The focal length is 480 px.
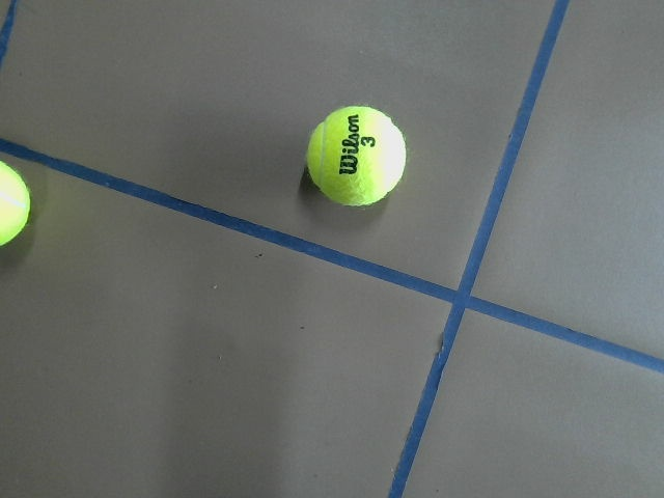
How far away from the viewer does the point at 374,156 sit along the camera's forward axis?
1.011ft

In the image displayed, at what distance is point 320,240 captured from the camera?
1.216ft

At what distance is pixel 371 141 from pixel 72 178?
23.6 centimetres

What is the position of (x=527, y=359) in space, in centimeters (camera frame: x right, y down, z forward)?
(15.0, 8.6, 37.0)

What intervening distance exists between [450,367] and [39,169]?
35.3cm

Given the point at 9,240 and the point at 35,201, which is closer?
the point at 9,240

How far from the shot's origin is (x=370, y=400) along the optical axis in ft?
1.215

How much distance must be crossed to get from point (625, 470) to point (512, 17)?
362 millimetres

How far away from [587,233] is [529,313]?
3.00 inches

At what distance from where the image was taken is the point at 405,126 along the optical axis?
370mm

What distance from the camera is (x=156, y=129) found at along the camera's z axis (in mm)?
371

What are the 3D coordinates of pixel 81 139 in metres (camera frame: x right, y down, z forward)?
(-0.195, -0.084, 0.371)

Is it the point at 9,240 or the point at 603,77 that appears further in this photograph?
the point at 603,77

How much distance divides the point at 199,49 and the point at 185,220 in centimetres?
13.3

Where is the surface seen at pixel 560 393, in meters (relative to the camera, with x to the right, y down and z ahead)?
(0.175, 0.113, 0.370)

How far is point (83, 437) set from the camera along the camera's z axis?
1.217 ft

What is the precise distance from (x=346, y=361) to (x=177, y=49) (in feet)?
0.900

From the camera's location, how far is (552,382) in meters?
0.370

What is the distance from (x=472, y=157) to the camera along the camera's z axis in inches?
14.57

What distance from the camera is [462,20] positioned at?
370mm
